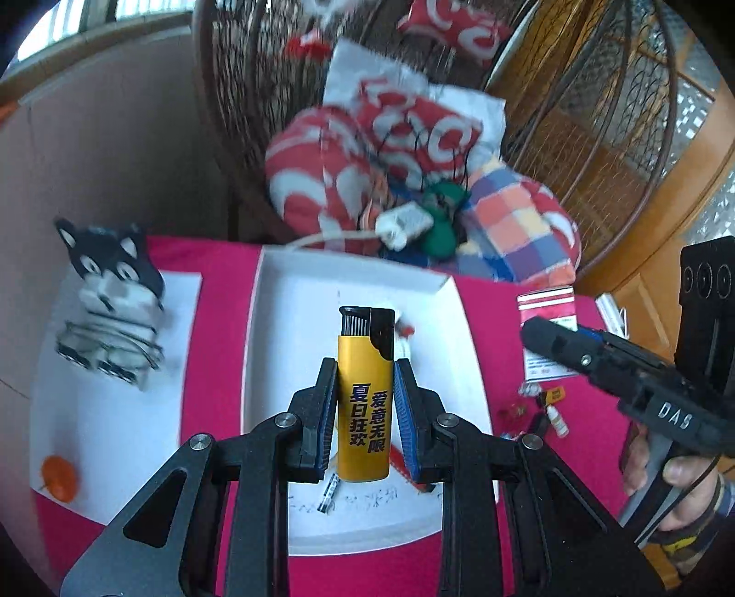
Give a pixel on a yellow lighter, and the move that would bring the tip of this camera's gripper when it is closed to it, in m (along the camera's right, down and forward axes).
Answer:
[365,400], offset (0.001, 0.005, -0.022)

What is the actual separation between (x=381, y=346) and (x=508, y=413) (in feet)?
0.98

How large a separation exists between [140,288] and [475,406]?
0.38 m

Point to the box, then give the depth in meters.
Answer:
[547,306], 0.123 meters

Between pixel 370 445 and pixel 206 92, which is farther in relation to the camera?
pixel 206 92

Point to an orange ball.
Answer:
[59, 475]

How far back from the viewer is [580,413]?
38.1 cm

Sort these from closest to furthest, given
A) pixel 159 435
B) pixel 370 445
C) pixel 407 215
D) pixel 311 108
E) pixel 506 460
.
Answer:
pixel 506 460, pixel 370 445, pixel 159 435, pixel 407 215, pixel 311 108

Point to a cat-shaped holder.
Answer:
(108, 299)

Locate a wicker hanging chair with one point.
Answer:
(574, 115)

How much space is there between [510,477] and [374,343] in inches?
2.83

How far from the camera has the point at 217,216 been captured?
0.77 metres

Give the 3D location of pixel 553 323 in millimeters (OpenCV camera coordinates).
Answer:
(94, 11, 118)

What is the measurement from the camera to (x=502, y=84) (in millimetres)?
713

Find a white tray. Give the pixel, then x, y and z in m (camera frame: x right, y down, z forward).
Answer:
[276, 285], at (-0.103, -0.018, 0.320)

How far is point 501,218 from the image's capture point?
1.920 ft

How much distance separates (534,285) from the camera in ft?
1.72

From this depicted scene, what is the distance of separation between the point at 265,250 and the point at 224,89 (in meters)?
0.23

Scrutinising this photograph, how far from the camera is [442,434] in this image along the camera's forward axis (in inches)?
2.87

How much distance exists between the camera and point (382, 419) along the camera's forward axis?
11.0 cm

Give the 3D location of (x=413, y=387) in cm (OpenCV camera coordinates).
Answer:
(1.8, 3.1, 9.7)

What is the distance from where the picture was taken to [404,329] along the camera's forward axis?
351 mm

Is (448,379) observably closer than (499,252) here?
Yes
